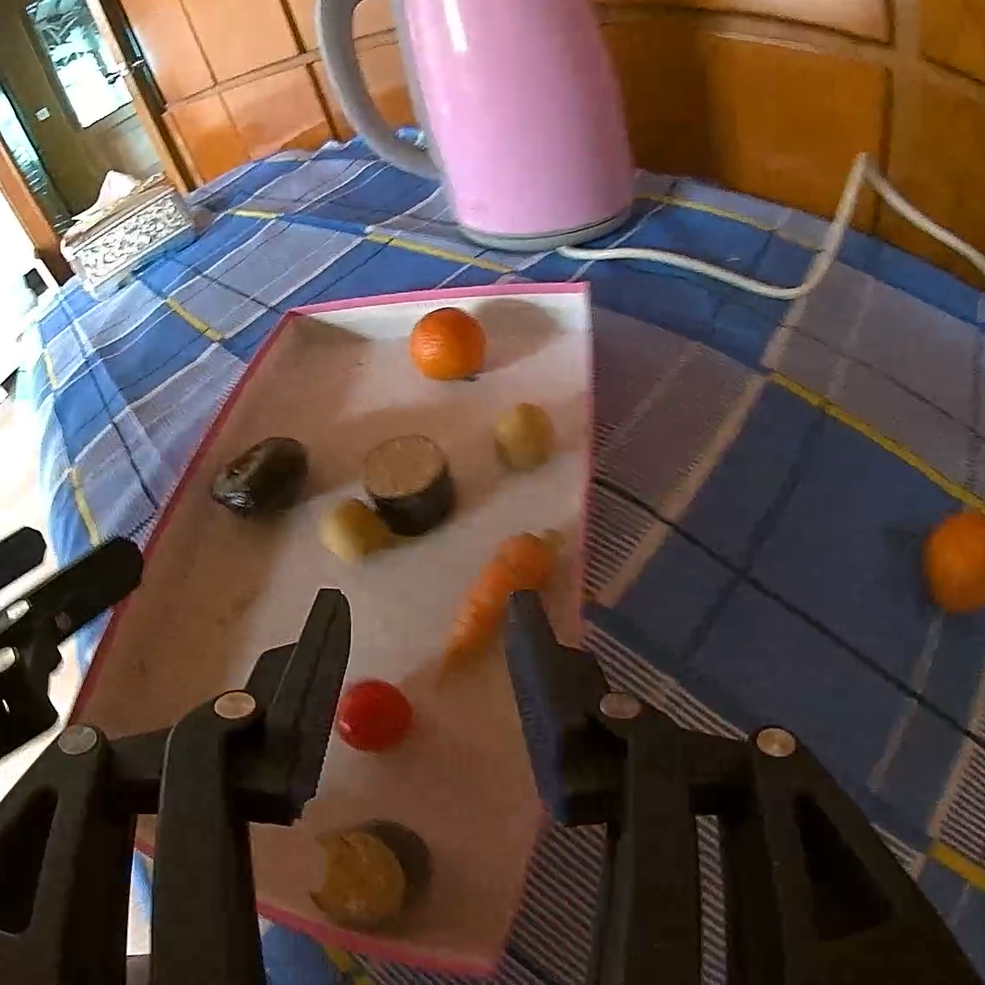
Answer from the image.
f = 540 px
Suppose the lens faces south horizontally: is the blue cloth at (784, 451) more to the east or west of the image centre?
West
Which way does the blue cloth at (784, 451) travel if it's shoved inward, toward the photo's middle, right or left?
Left
